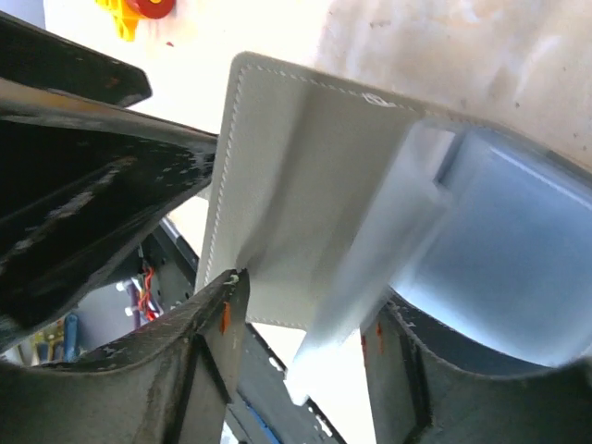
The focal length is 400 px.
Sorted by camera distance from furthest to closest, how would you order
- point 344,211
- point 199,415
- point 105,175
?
point 344,211, point 105,175, point 199,415

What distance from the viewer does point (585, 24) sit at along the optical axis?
10.3 centimetres

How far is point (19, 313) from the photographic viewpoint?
104 millimetres

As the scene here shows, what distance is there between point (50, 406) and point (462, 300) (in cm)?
12.1

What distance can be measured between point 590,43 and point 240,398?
0.30 meters

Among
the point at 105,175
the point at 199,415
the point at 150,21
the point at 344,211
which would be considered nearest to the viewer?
the point at 199,415

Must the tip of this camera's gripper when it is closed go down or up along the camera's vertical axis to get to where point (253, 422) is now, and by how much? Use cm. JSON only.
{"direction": "down", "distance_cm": 13.0}

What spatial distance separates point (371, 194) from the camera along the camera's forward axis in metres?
0.13

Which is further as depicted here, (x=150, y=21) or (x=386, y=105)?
(x=150, y=21)

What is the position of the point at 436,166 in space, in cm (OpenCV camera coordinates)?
(4.5, -1.8, 12.6)

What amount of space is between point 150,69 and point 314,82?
8.41 inches

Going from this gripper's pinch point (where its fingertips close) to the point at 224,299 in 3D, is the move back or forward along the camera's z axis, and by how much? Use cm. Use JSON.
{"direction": "back", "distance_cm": 3.4}

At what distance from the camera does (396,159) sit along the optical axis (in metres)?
0.12

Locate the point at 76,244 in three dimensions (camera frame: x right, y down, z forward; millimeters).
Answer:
(-63, 7, 116)

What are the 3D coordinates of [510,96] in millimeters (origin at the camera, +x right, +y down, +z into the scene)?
(66, -39, 121)

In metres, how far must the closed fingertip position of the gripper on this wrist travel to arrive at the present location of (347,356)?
0.09

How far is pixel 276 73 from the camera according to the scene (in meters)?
0.12

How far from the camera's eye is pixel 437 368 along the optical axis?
63mm

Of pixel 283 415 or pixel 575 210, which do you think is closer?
pixel 575 210

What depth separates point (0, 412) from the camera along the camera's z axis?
3.7 cm

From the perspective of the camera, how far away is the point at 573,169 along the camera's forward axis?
11.1 cm

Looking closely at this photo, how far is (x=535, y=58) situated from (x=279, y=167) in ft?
0.27

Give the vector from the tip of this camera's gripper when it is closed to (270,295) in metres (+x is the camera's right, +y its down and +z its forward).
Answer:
(-0.010, 0.006, 0.001)

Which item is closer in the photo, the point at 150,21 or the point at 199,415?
the point at 199,415

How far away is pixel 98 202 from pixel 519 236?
0.12 metres

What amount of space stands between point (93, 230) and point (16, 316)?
2.9 centimetres

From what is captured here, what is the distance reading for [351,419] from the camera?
221 millimetres
